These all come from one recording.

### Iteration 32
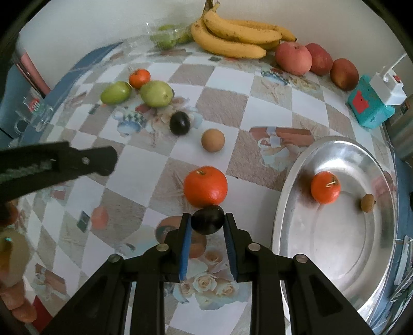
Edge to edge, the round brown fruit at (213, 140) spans 2.5 cm.

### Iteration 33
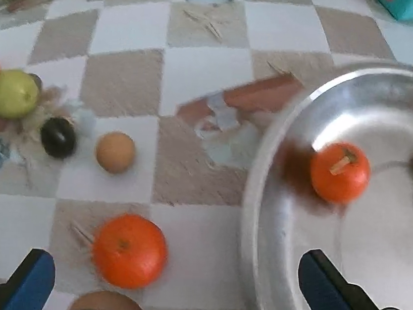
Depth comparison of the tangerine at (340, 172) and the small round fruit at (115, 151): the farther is the small round fruit.
